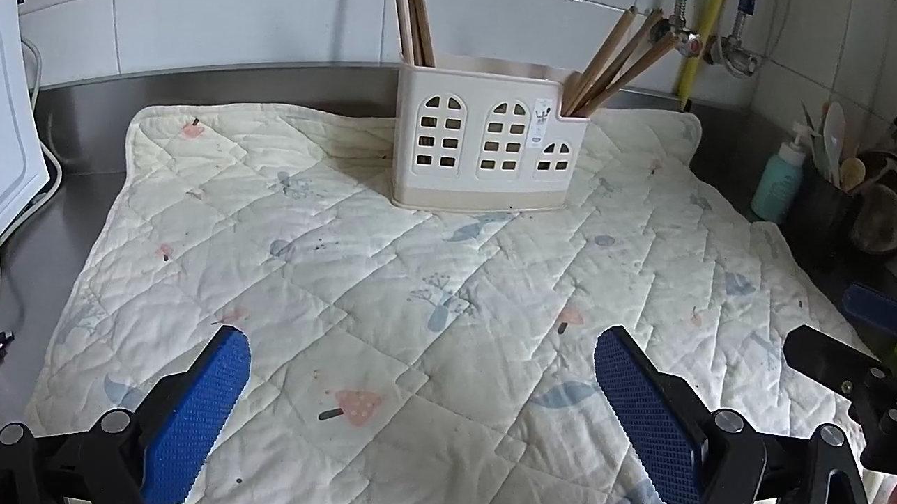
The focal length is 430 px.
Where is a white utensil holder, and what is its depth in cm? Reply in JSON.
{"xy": [486, 136], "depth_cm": 39.5}
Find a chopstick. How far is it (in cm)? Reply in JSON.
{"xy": [586, 80], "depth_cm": 35.7}
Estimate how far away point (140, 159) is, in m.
0.427
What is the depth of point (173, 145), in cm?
43.4
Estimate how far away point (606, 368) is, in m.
0.103
